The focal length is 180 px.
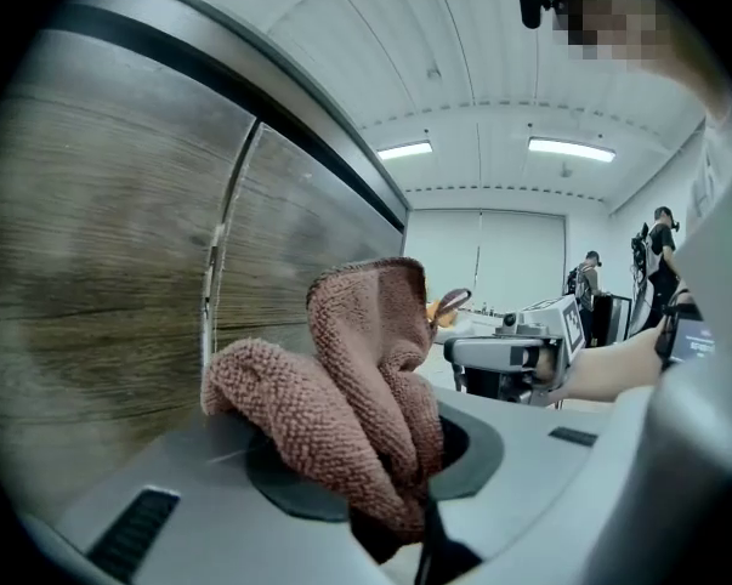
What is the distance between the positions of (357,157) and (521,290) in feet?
12.748

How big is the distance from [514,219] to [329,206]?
167.03 inches

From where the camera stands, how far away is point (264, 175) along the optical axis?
148 millimetres

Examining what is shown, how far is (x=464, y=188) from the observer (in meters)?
3.275

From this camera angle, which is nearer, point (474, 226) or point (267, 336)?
point (267, 336)

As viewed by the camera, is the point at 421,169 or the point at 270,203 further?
the point at 421,169

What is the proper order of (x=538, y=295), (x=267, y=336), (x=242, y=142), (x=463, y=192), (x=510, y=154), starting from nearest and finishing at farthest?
(x=242, y=142) → (x=267, y=336) → (x=510, y=154) → (x=538, y=295) → (x=463, y=192)

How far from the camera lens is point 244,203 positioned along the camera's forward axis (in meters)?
0.139

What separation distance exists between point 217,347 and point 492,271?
12.992 feet

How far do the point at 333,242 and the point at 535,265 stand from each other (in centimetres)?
408.1

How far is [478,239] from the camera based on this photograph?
10.767 feet

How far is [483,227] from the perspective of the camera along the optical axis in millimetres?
3235

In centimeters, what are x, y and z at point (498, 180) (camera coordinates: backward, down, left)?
(-265.4, -209.7, -244.9)

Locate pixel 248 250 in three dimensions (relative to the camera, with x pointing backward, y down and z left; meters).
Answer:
(-0.152, -0.039, 0.110)

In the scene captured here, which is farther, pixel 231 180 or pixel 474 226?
pixel 474 226

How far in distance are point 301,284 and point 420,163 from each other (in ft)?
11.979

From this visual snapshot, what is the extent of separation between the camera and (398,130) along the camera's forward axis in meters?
2.134

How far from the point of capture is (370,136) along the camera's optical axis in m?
2.356

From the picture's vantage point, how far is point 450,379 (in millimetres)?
1180

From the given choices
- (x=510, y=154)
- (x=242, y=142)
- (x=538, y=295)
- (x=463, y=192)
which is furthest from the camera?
(x=463, y=192)

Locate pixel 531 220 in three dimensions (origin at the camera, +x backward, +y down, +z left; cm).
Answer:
(-273.2, -142.7, -322.9)

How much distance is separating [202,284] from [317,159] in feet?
0.642

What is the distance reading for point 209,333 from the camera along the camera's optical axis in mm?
130
